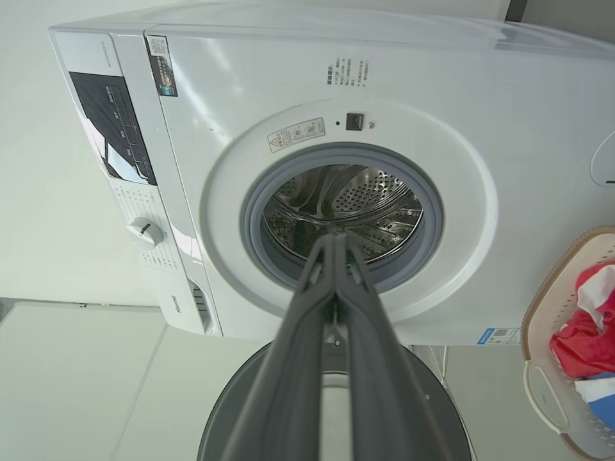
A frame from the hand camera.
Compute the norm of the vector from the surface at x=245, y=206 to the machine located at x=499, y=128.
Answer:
The machine located at x=499, y=128 lies at a distance from the surface at x=245, y=206 of about 0.381 m.
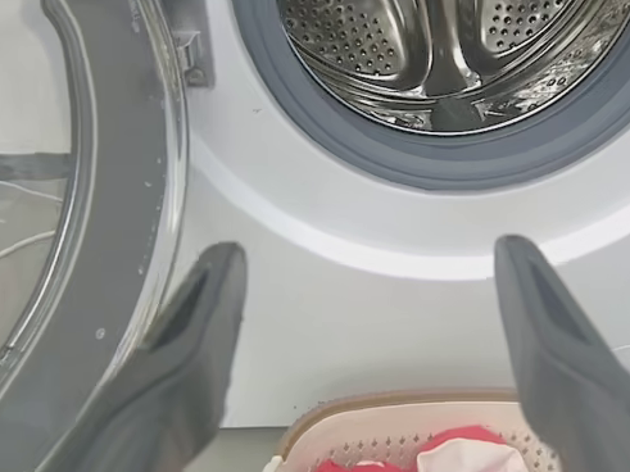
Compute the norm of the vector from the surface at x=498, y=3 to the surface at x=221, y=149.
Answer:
The surface at x=221, y=149 lies at a distance from the surface at x=498, y=3 of about 0.460 m.
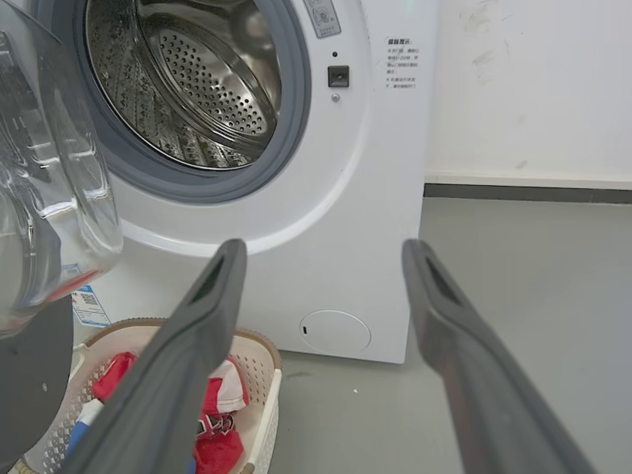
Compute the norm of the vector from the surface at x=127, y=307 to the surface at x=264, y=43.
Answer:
The surface at x=264, y=43 lies at a distance from the surface at x=127, y=307 of about 0.552 m.
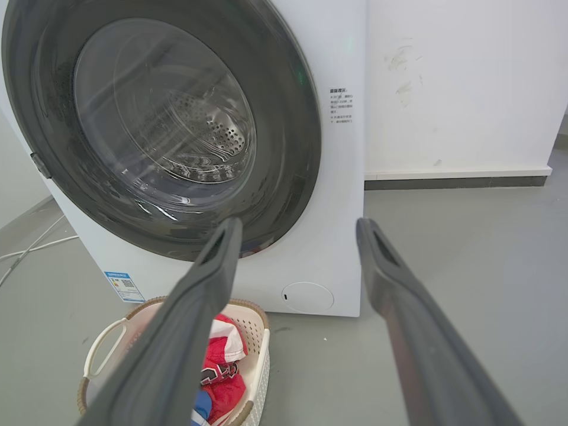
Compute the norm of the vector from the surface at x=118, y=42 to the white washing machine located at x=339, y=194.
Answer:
The white washing machine located at x=339, y=194 lies at a distance from the surface at x=118, y=42 of about 0.389 m.
